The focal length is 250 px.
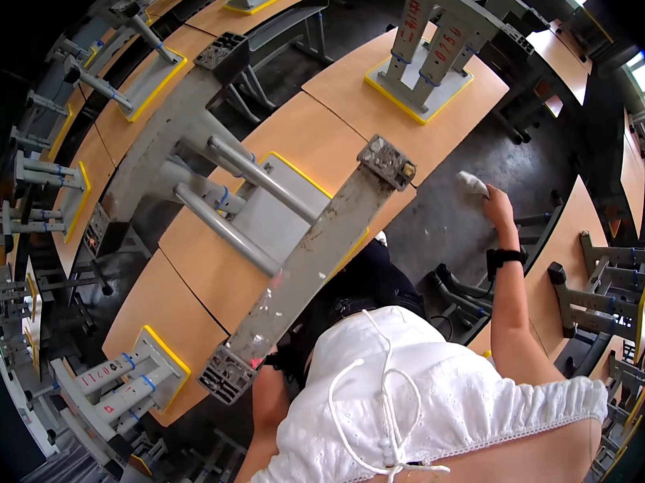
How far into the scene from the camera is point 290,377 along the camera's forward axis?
48.4 centimetres

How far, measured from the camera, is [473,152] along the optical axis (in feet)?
4.336

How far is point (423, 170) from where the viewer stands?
640 mm

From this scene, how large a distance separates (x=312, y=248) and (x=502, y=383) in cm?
23.1

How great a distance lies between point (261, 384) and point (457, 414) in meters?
0.354

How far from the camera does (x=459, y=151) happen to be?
1.311m

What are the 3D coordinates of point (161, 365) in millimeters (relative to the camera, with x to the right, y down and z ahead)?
(-534, 398, 613)

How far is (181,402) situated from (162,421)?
197 mm

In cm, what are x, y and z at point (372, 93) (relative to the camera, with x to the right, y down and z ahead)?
(14.4, -43.7, 62.6)

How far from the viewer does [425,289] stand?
1260 mm

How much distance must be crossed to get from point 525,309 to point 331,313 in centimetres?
36.5

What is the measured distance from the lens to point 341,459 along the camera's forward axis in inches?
5.82

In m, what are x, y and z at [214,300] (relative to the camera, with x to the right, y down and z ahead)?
(-0.319, 0.170, 0.670)

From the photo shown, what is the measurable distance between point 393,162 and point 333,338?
0.291 metres

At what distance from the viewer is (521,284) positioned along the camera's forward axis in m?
0.338

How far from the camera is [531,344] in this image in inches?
9.02

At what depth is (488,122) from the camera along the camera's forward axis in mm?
1269
